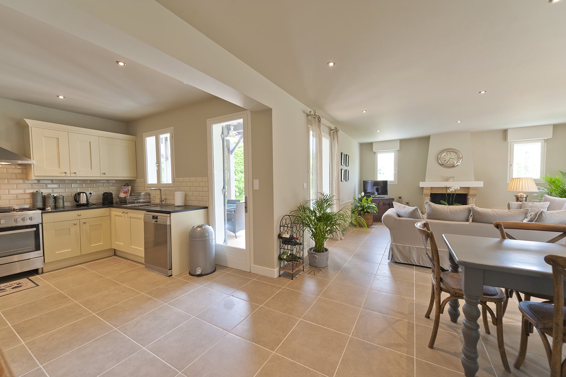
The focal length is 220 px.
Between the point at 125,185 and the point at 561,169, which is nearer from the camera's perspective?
the point at 125,185

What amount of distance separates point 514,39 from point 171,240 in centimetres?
430

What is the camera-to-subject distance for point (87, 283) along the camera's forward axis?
2865mm

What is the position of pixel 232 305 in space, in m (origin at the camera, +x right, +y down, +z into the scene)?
(-0.53, 1.21, 2.32)

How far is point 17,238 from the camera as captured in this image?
9.64 ft

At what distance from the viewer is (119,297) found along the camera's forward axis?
8.23 feet

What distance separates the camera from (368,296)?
248 cm

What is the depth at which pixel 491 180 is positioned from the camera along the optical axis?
630cm

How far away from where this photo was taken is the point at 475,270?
53.0 inches

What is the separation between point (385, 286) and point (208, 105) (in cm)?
348

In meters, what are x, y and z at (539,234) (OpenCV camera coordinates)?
(3.13, 0.56, 2.72)

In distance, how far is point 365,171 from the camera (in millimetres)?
8125

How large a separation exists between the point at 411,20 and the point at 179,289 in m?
3.53

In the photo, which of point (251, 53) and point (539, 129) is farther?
point (539, 129)

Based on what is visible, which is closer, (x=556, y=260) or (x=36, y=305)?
(x=556, y=260)

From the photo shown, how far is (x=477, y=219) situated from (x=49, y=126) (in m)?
6.38

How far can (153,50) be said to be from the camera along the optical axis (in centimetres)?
160

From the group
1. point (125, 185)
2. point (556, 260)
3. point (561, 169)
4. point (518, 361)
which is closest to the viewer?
point (556, 260)

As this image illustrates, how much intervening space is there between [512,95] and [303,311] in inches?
177

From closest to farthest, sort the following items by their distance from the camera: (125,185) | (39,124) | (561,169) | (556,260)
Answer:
1. (556,260)
2. (39,124)
3. (125,185)
4. (561,169)

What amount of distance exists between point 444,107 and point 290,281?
4.11 meters

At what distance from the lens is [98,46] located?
2068 millimetres

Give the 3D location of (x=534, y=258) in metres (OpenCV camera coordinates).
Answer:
(1.55, 0.43, 1.37)
